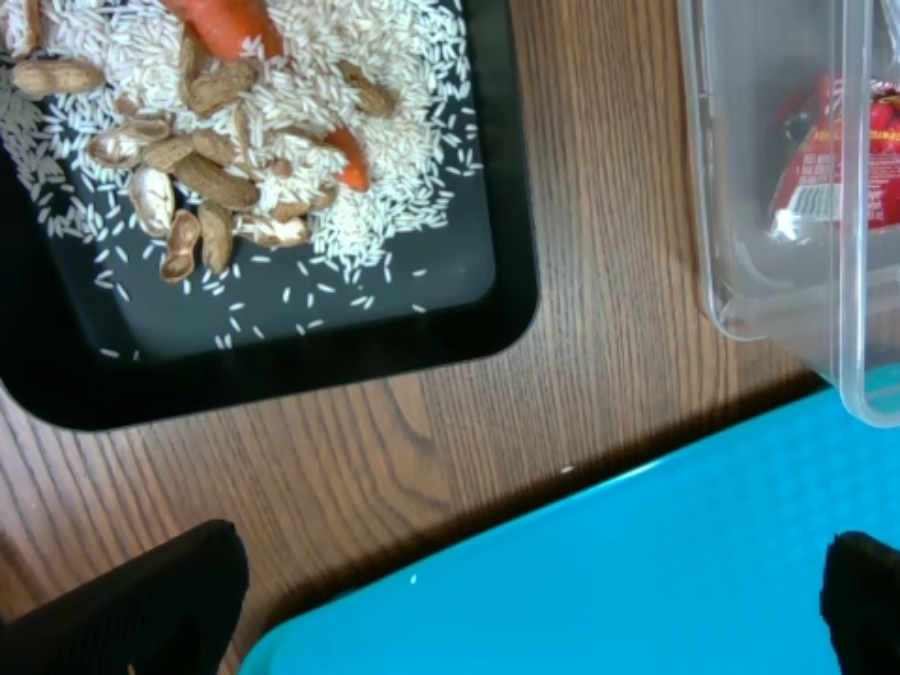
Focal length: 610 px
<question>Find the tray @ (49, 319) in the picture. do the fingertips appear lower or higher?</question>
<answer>In the picture, the fingertips appear lower than the tray @ (49, 319).</answer>
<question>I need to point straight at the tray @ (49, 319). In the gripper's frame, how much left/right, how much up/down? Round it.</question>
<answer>Shift 18 cm to the left and 2 cm down.</answer>
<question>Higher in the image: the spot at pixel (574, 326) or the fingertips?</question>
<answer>The spot at pixel (574, 326) is higher in the image.</answer>
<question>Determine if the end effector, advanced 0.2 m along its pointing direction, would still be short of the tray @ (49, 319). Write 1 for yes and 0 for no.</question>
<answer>0</answer>
